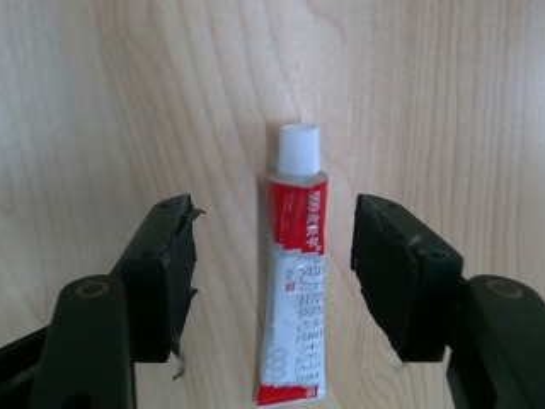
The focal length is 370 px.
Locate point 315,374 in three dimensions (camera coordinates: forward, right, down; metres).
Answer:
(0.171, 0.020, 0.078)

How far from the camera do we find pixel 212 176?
0.14 m

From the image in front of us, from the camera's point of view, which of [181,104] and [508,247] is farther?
[508,247]

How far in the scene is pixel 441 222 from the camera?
0.17 meters

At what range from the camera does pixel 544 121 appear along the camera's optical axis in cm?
16.0

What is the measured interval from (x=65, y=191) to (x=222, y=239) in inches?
2.45

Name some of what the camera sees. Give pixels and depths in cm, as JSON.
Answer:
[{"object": "tube", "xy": [295, 282], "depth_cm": 14.4}]

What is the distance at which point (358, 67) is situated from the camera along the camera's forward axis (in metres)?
0.14

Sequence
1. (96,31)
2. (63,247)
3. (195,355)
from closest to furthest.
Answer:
(96,31), (63,247), (195,355)

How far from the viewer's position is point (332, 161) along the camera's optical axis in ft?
0.48

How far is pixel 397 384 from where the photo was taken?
0.634 ft

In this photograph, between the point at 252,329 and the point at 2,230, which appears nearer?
the point at 2,230

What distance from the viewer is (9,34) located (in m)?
0.11

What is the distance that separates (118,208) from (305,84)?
8.4cm

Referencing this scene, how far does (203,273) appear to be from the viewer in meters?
0.15

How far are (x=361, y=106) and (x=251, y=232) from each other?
65mm

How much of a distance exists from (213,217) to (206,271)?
2.4cm

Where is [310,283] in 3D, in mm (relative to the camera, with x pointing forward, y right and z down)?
(146, 15, 31)
